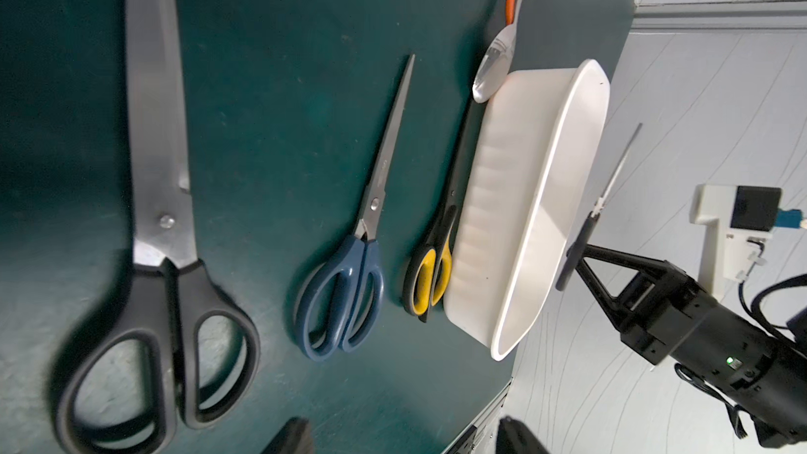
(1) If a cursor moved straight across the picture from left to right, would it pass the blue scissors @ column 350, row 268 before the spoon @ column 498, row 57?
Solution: Yes.
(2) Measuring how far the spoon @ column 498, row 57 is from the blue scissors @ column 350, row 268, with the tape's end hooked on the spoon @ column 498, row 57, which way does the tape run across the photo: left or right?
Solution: Left.
